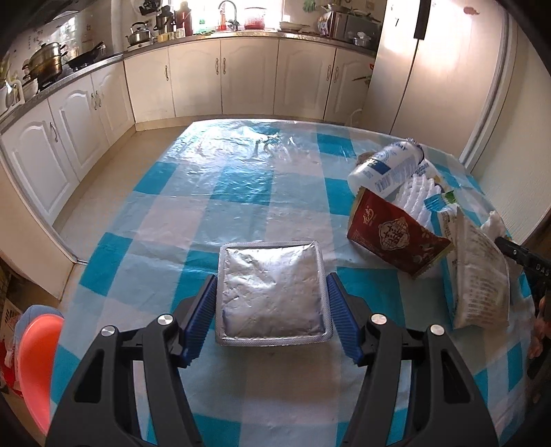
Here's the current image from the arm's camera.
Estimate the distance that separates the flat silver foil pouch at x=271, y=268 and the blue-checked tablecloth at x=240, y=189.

Close to 10.3 centimeters.

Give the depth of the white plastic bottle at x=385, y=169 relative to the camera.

It's 17.2 centimeters away.

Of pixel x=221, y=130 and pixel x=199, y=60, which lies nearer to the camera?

Pixel x=221, y=130 is closest.

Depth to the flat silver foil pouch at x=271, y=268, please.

Its depth is about 12.3 centimeters.

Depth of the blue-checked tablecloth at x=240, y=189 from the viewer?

The blue-checked tablecloth at x=240, y=189 sits about 20.2 centimeters away.

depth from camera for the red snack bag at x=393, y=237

13.3 centimeters from the camera.

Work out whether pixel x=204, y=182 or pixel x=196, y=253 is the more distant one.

Pixel x=204, y=182.

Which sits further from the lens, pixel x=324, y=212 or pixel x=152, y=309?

Pixel x=324, y=212, I'd say.

